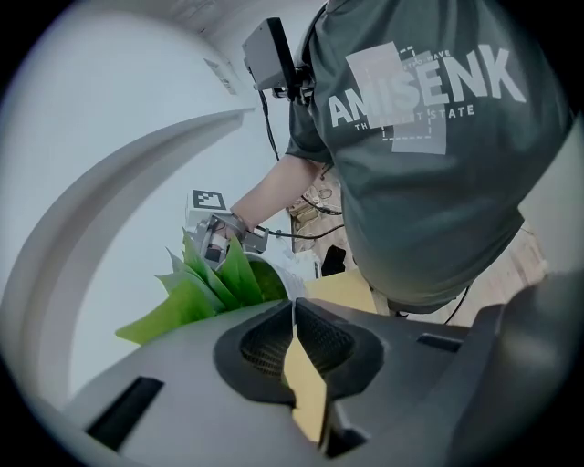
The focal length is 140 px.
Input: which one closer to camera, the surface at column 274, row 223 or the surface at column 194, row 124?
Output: the surface at column 194, row 124
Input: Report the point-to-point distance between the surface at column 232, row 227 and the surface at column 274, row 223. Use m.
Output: 1.12 meters
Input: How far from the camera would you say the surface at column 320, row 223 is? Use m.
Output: 1.65 meters
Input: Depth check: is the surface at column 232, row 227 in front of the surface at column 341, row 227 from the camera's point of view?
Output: yes
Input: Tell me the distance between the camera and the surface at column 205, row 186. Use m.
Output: 0.69 meters
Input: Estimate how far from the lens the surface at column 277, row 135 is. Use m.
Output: 1.94 meters
